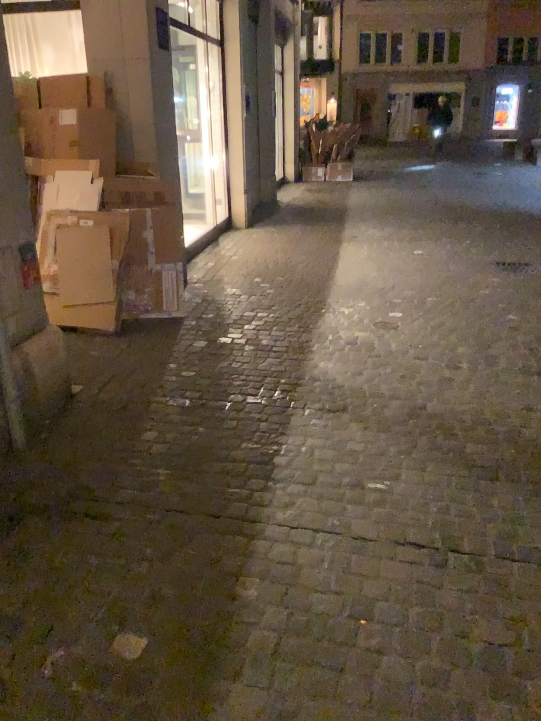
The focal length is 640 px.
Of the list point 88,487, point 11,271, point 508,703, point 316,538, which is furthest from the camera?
point 11,271

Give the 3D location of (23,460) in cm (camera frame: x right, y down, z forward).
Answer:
(-107, 43, 275)

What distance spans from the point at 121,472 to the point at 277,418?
2.73ft

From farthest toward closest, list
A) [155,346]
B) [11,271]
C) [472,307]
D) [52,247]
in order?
[472,307] → [52,247] → [155,346] → [11,271]

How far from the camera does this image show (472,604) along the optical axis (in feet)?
6.35

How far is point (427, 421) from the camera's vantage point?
123 inches

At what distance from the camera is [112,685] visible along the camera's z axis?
166cm

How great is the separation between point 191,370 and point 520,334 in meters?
2.26

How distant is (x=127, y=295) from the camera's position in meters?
4.73

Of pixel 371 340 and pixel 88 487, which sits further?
pixel 371 340

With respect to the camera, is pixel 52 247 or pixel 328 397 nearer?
pixel 328 397

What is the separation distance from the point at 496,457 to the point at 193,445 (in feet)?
4.41

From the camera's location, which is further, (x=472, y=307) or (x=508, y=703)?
(x=472, y=307)

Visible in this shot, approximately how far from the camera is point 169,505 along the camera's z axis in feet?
8.00

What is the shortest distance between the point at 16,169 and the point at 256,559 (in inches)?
78.3

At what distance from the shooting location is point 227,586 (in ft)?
6.62

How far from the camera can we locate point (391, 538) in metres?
2.25

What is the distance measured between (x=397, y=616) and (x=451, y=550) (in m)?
0.40

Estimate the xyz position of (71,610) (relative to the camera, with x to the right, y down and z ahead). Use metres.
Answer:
(-0.60, 0.75, 1.91)

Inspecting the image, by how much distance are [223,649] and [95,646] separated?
0.36 m

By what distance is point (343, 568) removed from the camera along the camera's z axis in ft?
6.88

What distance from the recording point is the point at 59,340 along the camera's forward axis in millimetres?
3271

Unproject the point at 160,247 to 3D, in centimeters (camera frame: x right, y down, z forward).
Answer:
(-83, -86, 482)
